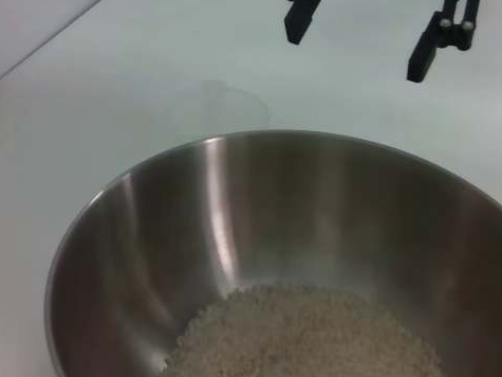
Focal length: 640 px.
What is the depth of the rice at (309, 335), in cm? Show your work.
True span ≈ 12.8 cm
Edges: (183, 335), (416, 335)
Span in pixels = 416 − 183 = 233 px
Distance from the camera = focal length × true span / span in pixels = 640 × 12.8 / 233 = 35.2 cm
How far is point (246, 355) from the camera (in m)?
0.352
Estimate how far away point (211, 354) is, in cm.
35.1
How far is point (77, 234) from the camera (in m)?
0.306
